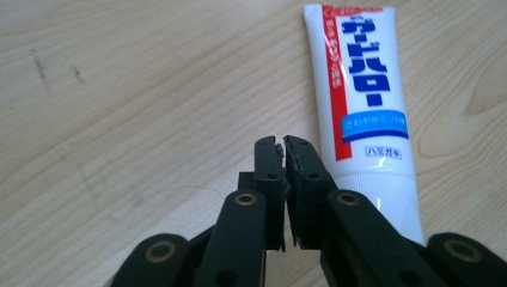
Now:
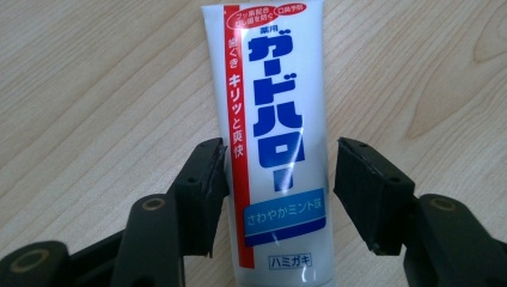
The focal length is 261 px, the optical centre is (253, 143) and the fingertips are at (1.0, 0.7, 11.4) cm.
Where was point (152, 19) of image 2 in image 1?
[262, 14]
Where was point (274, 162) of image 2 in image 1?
[366, 89]
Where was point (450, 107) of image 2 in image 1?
out of view
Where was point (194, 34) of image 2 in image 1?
[293, 26]
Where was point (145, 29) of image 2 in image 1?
[257, 19]
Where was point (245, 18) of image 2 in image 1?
[338, 11]
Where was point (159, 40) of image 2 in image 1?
[266, 27]
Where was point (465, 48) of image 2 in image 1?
out of view
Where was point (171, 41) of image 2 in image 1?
[275, 28]
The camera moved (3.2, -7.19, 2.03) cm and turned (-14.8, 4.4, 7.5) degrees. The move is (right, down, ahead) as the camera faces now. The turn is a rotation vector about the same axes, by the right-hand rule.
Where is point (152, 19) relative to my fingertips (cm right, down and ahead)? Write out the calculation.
In image 1: (262, 14)
Lens distortion: small
Corrected for the turn = (262, 14) rotated by (14.8, -4.4, -7.5) degrees = (216, -84)
Shift in y = -84 − 19 = -103 px
Pixels from centre = -84 − 143 = -227 px
Depth = (focal length × move down − pixels from centre × move ahead) ÷ shift = (261 × (-7.19) − (-227) × 2.03) ÷ (-103) = (-1876.59 − (-460.81)) ÷ (-103) = -1415.78 ÷ (-103) = 13.7 cm
Right of the camera = (x − centre x) × depth ÷ focal length = (152 − 253) × 13.7 ÷ 261 = -5.3 cm
Down from the camera = (y − centre y) × depth ÷ focal length = (19 − 143) × 13.7 ÷ 261 = -6.5 cm
From the fingertips = (right, down, depth) − fingertips = (-5.3, -6.5, 13.7) − (1.0, 0.7, 11.4) = (-6.3, -7.2, 2.3) cm
Between the fingers? no
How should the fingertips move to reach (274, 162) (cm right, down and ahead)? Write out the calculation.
In image 1: (366, 89)
Lens distortion: small
Corrected for the turn = (366, 89) rotated by (14.8, -4.4, -7.5) degrees = (340, 1)
Shift in y = 1 − 162 = -161 px
Pixels from centre = 1 − 143 = -142 px
Depth = (focal length × move down − pixels from centre × move ahead) ÷ shift = (261 × (-7.19) − (-142) × 2.03) ÷ (-161) = (-1876.59 − (-288.26)) ÷ (-161) = -1588.33 ÷ (-161) = 9.9 cm
Right of the camera = (x − centre x) × depth ÷ focal length = (274 − 253) × 9.9 ÷ 261 = 0.8 cm
Down from the camera = (y − centre y) × depth ÷ focal length = (162 − 143) × 9.9 ÷ 261 = 0.7 cm
From the fingertips = (right, down, depth) − fingertips = (0.8, 0.7, 9.9) − (1.0, 0.7, 11.4) = (-0.2, 0.0, -1.5) cm
Between the fingers? yes
